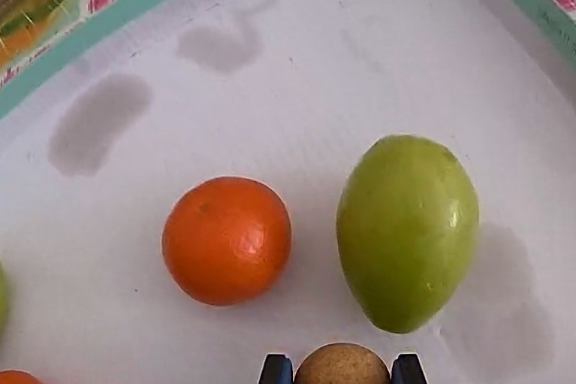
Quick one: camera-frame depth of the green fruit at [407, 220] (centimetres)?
11.3
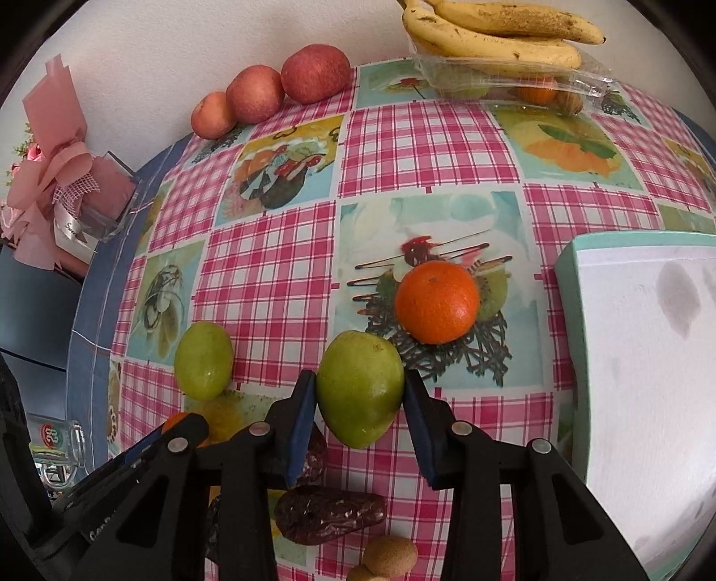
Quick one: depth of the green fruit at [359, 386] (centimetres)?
9.8
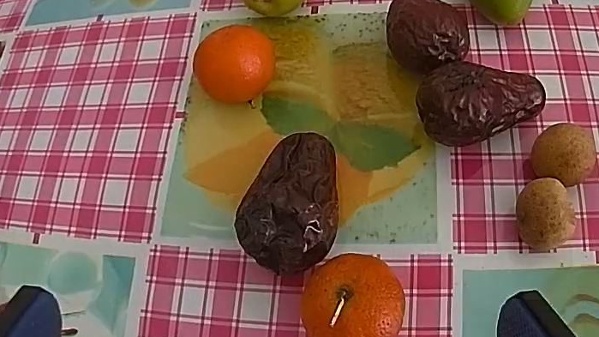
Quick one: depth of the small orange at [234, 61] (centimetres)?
22.0
